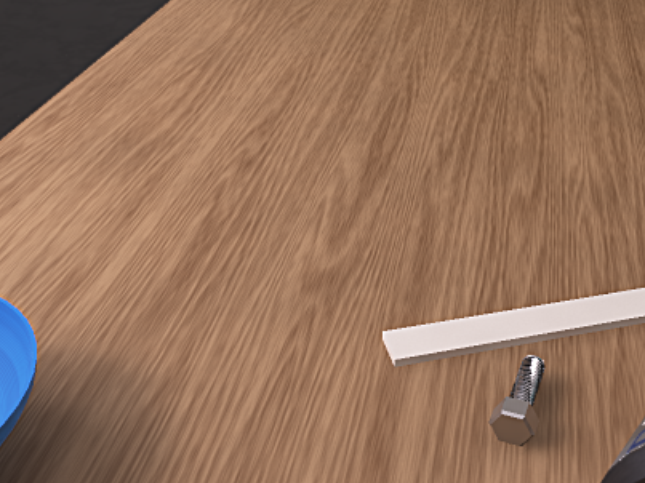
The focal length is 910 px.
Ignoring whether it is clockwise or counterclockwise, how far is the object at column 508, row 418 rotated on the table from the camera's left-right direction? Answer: 66°
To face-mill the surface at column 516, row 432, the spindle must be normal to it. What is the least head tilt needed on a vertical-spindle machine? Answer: 90°
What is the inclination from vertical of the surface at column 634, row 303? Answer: 90°
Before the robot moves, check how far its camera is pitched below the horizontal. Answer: 32°
